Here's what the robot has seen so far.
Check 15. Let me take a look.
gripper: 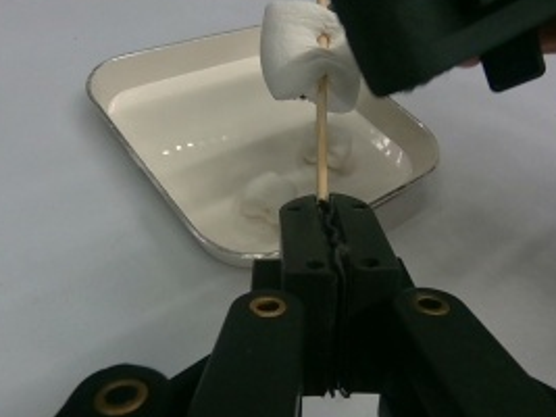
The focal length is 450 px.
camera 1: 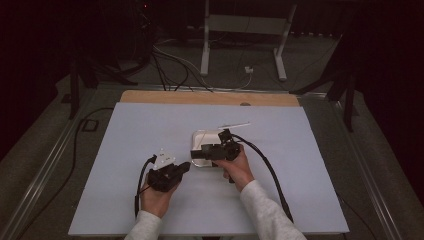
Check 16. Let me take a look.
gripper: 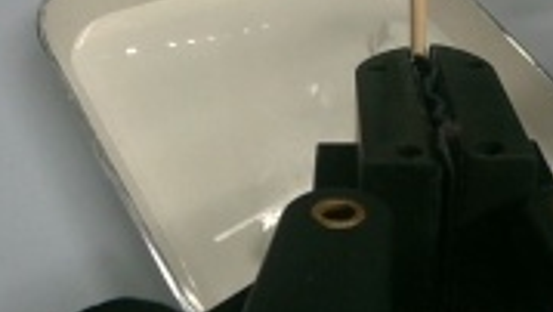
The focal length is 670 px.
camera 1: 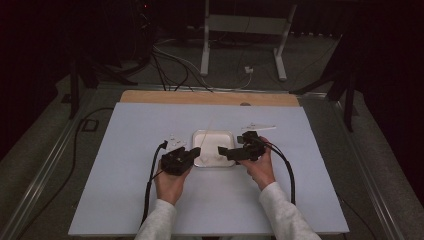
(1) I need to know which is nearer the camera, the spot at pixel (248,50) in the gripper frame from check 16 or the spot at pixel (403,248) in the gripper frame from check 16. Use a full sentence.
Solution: Of the spot at pixel (248,50) in the gripper frame from check 16 and the spot at pixel (403,248) in the gripper frame from check 16, the one in front from the camera's view is the spot at pixel (403,248) in the gripper frame from check 16.
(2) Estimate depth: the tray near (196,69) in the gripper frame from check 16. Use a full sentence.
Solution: The tray near (196,69) in the gripper frame from check 16 lies at roughly 23.3 centimeters from the camera.
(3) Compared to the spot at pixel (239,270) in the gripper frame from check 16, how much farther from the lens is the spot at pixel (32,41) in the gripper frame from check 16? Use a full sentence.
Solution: Measured from the camera, the spot at pixel (32,41) in the gripper frame from check 16 sits behind the spot at pixel (239,270) in the gripper frame from check 16 by 3.8 centimeters.
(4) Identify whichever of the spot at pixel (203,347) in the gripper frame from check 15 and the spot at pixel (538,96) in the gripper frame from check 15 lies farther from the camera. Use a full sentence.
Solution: In terms of distance to the camera, between the spot at pixel (203,347) in the gripper frame from check 15 and the spot at pixel (538,96) in the gripper frame from check 15 the larger belongs to the spot at pixel (538,96) in the gripper frame from check 15.
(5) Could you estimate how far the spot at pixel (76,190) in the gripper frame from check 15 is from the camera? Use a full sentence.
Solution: Relative to the camera, the spot at pixel (76,190) in the gripper frame from check 15 sits at a depth of 20.9 centimeters.
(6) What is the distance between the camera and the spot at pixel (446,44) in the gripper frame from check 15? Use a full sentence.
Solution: The spot at pixel (446,44) in the gripper frame from check 15 is at a depth of 8.1 centimeters.
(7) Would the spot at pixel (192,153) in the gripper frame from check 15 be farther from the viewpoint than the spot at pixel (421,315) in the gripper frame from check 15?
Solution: Yes.
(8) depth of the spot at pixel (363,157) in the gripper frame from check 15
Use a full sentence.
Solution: Along the camera's viewing axis, the spot at pixel (363,157) in the gripper frame from check 15 is 25.8 centimeters out.
